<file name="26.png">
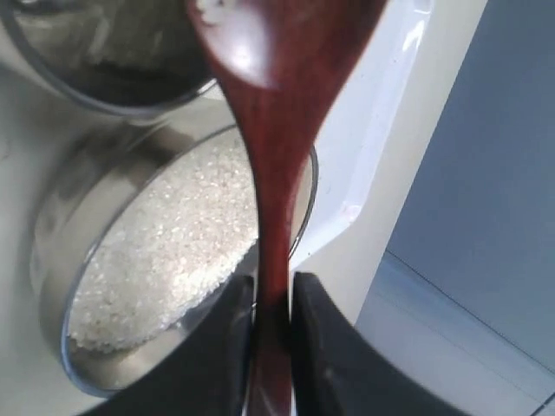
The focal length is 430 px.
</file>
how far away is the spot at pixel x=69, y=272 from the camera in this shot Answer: 13.0 centimetres
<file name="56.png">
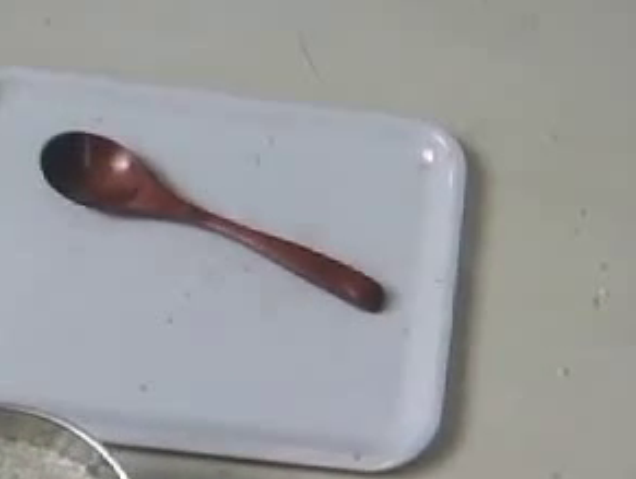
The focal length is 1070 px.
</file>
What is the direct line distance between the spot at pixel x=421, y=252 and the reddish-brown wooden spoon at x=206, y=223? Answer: 10.4 centimetres
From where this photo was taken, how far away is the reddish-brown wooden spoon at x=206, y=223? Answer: 52.7 centimetres
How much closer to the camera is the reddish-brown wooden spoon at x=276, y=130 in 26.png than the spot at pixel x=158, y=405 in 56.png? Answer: 38.8 centimetres
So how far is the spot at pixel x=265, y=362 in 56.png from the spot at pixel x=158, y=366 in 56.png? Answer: 4.7 centimetres
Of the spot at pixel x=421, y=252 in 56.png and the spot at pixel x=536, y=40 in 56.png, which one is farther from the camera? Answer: the spot at pixel x=536, y=40 in 56.png
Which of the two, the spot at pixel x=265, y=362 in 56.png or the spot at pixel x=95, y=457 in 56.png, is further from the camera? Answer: the spot at pixel x=265, y=362 in 56.png
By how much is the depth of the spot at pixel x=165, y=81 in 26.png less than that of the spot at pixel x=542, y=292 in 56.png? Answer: 40.3 centimetres
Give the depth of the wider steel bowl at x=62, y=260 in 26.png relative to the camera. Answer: 13.4 centimetres
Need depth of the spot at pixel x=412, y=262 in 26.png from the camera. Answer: 106.3 centimetres
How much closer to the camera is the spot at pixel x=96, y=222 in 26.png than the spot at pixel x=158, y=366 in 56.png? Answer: 36.2 centimetres
